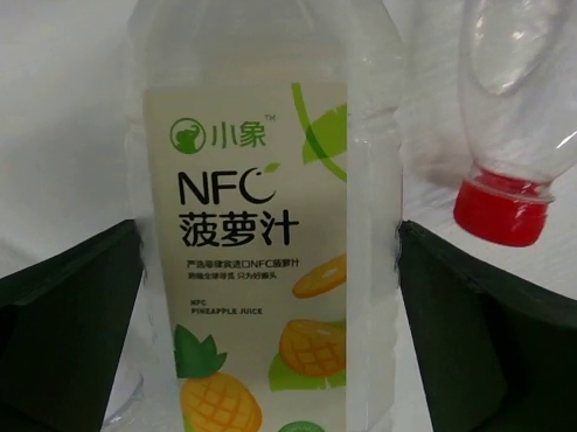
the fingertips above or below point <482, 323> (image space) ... Above.
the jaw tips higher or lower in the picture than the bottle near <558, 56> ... Lower.
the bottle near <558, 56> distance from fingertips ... 11 centimetres.
